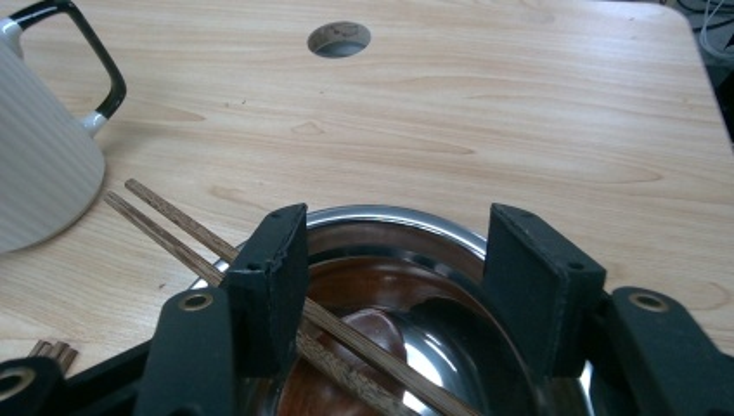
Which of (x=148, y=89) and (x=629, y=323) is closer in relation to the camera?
(x=629, y=323)

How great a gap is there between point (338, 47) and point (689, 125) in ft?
0.763

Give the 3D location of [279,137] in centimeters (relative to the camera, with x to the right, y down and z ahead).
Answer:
(-5.4, -4.4, 23.6)

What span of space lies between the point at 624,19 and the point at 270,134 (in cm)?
27.2

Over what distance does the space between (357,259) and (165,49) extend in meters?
0.269

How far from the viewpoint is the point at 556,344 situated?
0.073 metres

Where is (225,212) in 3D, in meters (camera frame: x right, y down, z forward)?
(-0.077, 0.002, 0.207)

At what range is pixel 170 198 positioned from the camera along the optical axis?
215 millimetres

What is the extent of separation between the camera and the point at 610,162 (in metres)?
0.207

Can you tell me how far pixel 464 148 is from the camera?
0.220m

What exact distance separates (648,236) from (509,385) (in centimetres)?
12.2

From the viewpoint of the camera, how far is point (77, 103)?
27.2cm

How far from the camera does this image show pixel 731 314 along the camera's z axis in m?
0.158

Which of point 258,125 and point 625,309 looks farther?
point 258,125

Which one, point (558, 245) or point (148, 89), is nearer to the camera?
point (558, 245)

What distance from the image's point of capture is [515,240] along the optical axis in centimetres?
8.6

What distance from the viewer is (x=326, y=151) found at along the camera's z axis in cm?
22.6

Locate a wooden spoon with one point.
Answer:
(362, 333)
